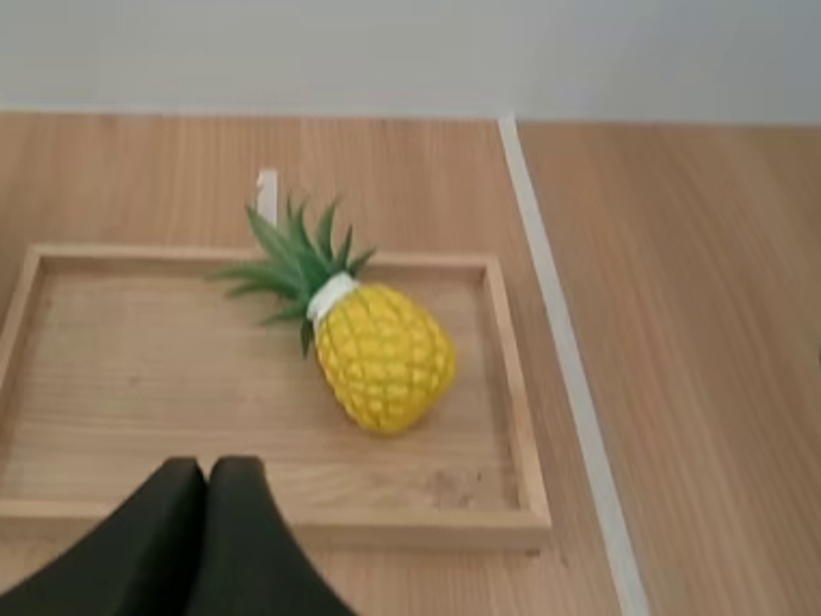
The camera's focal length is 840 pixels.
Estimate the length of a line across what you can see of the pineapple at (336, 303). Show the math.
Actual size ≈ 12.9 cm
Edge pixels: (249, 217), (433, 400)
Size in pixels = √((433 - 249)² + (400 - 217)²) = 260 px
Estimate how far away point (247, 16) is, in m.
0.52
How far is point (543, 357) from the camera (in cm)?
44.8
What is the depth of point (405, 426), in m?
0.39
